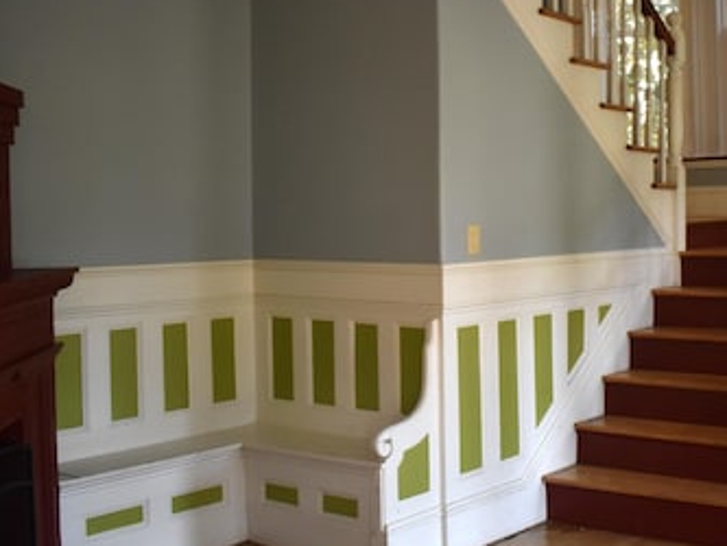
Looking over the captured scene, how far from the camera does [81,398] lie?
431 centimetres

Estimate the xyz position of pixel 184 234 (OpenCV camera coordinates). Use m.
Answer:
(-0.74, -0.16, 4.66)

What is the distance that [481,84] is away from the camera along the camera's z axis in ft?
14.4

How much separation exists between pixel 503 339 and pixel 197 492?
4.46ft

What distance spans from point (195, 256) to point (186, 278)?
0.35ft

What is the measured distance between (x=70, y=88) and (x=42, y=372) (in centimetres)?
121

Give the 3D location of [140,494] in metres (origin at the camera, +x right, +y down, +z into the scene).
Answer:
(-0.82, 0.83, 4.26)

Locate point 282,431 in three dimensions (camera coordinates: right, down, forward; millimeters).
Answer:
(-335, 666, 4716)

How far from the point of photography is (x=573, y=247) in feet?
16.0

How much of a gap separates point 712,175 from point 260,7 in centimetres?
321

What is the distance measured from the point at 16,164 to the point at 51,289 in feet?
2.60

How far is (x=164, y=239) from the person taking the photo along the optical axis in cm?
459

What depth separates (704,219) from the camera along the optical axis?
6.20m

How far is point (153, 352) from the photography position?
14.9 ft

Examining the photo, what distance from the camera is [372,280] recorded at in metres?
4.44

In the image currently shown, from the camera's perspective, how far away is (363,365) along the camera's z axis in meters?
4.49

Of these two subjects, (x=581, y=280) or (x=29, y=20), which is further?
(x=581, y=280)

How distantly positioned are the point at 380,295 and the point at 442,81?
887mm

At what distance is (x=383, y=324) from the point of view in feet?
14.5
